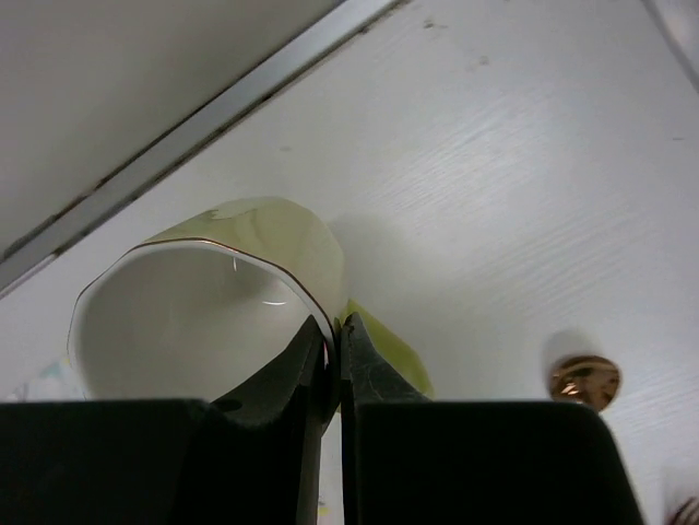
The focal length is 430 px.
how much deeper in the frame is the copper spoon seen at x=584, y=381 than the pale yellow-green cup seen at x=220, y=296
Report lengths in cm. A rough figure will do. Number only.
8
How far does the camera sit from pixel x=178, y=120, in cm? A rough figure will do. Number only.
35
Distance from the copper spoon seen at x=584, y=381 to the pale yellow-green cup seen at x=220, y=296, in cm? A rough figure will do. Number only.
23
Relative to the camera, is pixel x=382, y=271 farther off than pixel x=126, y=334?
Yes.
